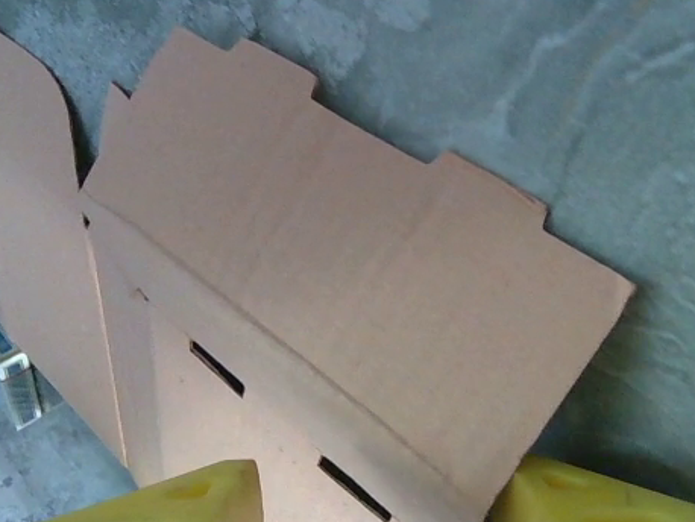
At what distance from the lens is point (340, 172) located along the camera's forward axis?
0.099 metres

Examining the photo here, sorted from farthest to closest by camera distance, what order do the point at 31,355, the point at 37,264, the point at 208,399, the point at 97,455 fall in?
the point at 97,455 → the point at 31,355 → the point at 37,264 → the point at 208,399

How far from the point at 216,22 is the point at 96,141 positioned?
0.077 meters

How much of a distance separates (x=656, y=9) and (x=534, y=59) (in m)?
0.016

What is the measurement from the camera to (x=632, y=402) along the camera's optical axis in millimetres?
89

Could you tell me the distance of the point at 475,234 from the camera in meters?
0.088

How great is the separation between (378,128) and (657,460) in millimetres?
70

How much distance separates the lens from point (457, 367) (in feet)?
0.283

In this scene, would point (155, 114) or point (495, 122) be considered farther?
point (155, 114)

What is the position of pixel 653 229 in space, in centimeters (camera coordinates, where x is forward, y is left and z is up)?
(7.6, -4.0, 0.4)

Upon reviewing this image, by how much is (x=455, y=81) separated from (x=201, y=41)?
0.057m

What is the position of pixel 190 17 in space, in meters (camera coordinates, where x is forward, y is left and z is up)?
(0.122, 0.032, 0.050)

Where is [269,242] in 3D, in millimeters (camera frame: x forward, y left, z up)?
(102, 13, 3)

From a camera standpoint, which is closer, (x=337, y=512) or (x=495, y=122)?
(x=495, y=122)

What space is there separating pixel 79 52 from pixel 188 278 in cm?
8.8

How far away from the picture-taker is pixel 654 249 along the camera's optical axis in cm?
7.7

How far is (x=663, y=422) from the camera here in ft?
0.285

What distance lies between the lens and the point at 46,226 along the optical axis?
0.208m

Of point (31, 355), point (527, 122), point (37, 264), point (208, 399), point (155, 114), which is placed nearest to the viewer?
point (527, 122)

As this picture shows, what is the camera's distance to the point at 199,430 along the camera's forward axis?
174mm

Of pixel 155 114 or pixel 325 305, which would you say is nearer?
pixel 325 305

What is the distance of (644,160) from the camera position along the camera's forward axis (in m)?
0.073
